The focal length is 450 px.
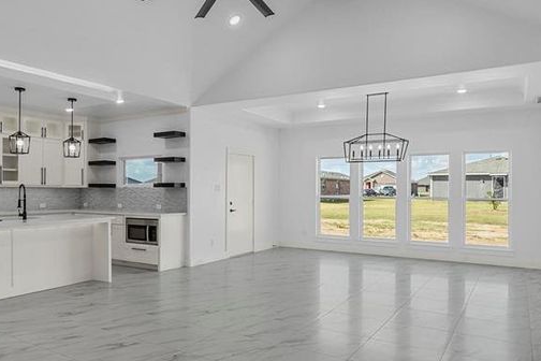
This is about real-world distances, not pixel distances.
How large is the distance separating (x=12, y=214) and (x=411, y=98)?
7.27m

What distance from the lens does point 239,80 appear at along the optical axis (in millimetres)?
6905

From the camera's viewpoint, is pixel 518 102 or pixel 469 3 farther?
pixel 518 102

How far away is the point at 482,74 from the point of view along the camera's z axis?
215 inches

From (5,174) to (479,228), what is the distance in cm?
833

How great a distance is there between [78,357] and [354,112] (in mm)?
6866

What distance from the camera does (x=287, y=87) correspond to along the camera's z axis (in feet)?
21.2

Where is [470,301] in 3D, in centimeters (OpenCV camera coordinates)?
(234, 143, 551)

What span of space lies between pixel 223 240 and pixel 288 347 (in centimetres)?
472

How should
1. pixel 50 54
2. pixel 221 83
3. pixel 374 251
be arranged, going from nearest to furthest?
pixel 50 54 → pixel 221 83 → pixel 374 251

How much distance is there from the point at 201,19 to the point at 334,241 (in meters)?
5.65

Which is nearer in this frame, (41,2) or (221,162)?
(41,2)

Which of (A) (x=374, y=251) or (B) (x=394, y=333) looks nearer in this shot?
(B) (x=394, y=333)

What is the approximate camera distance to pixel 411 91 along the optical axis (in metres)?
7.91

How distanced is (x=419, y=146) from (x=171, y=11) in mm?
5596

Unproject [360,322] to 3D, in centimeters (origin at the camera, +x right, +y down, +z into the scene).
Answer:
(86, 139, 446)

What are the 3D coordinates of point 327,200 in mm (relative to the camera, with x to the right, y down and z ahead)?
(1215, 437, 9914)

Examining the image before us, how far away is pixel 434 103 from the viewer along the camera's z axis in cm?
830

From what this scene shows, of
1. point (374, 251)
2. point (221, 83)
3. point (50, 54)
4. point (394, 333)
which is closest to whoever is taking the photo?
point (394, 333)

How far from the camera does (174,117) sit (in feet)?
25.1

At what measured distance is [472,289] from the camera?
243 inches

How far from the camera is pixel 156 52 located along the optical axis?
5905 mm

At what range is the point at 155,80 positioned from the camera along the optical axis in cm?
643
